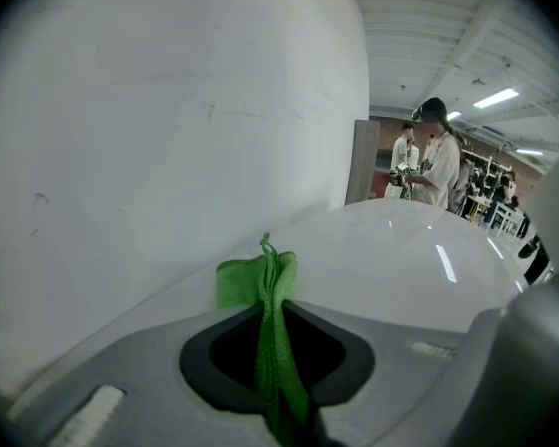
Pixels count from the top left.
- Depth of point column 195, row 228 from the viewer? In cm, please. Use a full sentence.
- Point column 195, row 228 has a depth from the camera of 14.5 centimeters.
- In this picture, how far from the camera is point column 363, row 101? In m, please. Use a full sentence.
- From where the picture was taken, point column 363, row 101 is about 0.890 meters away.
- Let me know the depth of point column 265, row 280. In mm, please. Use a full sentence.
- The camera is separated from point column 265, row 280 by 108 millimeters.
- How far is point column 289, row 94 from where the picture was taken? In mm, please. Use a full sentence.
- The distance from the camera to point column 289, row 94 is 210 millimeters.
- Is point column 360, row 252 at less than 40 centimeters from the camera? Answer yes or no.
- Yes.
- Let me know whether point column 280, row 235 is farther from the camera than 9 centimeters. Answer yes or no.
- Yes.
